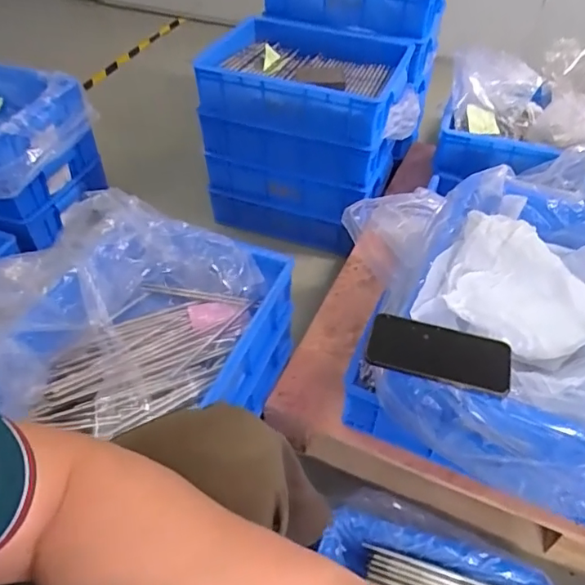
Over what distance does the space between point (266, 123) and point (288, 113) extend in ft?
0.21

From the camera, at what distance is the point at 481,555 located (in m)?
0.71

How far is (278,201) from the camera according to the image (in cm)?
122.8

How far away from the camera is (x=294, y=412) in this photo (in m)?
0.84

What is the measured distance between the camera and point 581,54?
1096 mm

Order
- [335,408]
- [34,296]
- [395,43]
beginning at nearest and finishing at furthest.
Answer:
[34,296] < [335,408] < [395,43]

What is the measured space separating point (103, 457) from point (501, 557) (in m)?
0.59

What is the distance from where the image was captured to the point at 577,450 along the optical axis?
0.55m

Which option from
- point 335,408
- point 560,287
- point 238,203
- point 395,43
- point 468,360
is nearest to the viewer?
point 468,360

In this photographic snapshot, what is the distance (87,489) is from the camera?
1.088 feet

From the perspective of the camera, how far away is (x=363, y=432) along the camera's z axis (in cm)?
81.1

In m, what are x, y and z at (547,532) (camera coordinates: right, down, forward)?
(0.386, 0.362, 0.782)

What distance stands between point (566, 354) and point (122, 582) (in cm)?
56.9

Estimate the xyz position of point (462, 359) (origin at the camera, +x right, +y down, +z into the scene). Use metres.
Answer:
(0.196, 0.077, 0.595)

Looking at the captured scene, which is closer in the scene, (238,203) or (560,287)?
(560,287)

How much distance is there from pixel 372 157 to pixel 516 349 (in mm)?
550

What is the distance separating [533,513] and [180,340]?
0.57 metres

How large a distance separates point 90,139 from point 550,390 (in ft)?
3.92

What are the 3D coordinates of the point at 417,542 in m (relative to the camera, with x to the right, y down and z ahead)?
(0.174, 0.345, 0.722)

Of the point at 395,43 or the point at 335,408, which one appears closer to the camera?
the point at 335,408

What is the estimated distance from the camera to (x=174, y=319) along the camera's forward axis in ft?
2.71

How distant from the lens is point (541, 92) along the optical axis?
1.12 m
